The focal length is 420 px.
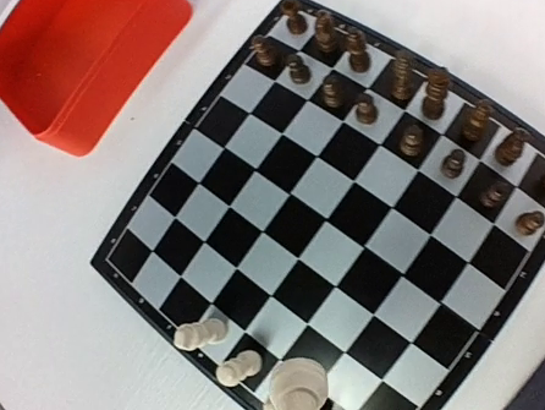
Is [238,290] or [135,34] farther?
[135,34]

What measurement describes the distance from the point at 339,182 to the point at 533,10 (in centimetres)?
23.2

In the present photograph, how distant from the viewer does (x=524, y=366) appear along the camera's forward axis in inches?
9.49

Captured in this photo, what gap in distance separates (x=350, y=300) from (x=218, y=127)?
6.32 inches

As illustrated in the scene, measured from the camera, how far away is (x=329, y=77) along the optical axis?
0.28m

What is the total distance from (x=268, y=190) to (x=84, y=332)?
20.6 centimetres

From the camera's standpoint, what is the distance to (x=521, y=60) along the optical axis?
281 millimetres

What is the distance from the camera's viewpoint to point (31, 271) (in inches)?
14.28

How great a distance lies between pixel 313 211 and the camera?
0.29 m

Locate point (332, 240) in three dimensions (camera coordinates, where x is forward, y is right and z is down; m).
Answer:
(0.279, 0.040, 0.024)

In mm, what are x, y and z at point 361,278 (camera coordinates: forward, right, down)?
(269, 58, 48)

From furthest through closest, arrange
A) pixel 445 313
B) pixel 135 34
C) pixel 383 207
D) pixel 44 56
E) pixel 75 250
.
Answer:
pixel 44 56 > pixel 75 250 > pixel 135 34 > pixel 383 207 > pixel 445 313

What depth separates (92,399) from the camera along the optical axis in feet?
1.05

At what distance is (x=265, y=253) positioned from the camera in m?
0.29

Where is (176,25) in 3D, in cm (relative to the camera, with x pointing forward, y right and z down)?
(35.6, -8.9, -16.5)

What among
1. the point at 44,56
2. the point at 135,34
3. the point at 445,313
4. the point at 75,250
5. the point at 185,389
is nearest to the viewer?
the point at 445,313

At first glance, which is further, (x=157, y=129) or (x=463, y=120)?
(x=157, y=129)

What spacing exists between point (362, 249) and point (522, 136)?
12.7 centimetres

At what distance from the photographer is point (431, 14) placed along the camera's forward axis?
0.31 metres

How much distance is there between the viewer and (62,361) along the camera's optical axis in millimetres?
335

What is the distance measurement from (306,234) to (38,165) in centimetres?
28.6

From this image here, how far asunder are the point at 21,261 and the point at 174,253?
0.19m

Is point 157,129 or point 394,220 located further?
point 157,129
